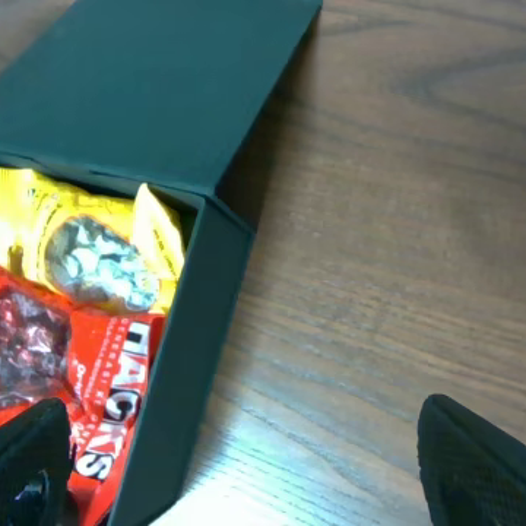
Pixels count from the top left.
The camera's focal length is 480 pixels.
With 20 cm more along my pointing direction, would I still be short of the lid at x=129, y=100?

Yes

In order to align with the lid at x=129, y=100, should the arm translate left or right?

Left

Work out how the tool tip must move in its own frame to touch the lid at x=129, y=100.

Left: 6.9 cm; up: 4.0 cm; forward: 24.0 cm

